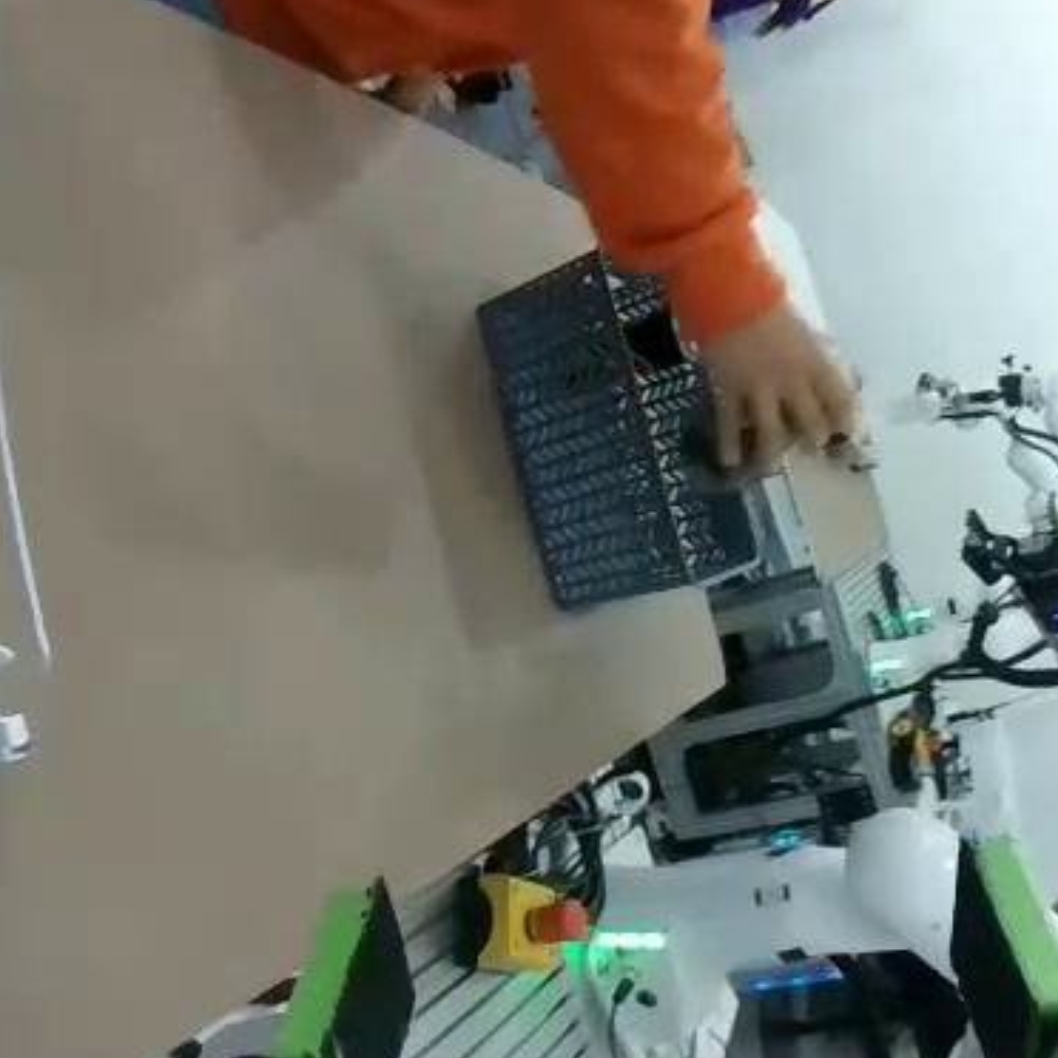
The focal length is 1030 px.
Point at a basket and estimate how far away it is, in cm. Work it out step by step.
Pixel: (598, 419)
Edges: (566, 266), (661, 591)
Size in the image = √((661 − 566)² + (591 − 266)²) = 339 px
Actual size ≈ 28.5 cm
Distance from the camera = focal length × actual size / size in the image = 1030 × 28.5 / 339 = 86.6 cm
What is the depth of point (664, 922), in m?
0.999
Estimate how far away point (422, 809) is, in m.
0.639
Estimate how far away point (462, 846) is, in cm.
66.6
